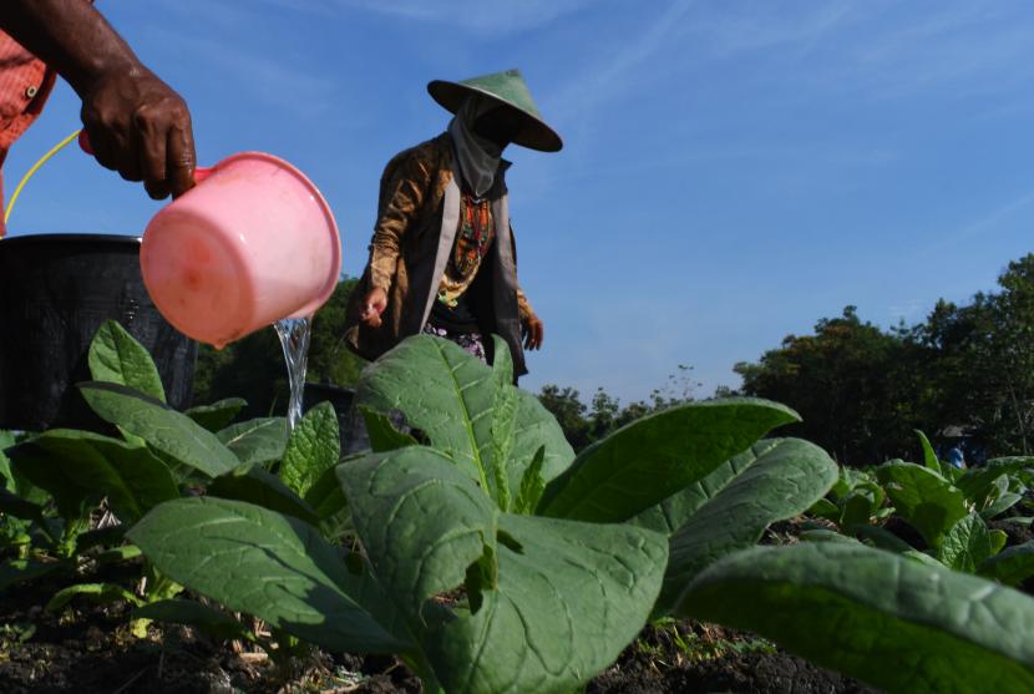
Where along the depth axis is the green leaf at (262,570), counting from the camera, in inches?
Approx. 41.6 inches.
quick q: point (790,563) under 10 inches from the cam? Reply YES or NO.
NO.
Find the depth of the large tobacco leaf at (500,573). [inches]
Approx. 38.6 inches.
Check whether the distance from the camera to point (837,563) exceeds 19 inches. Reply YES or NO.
YES.
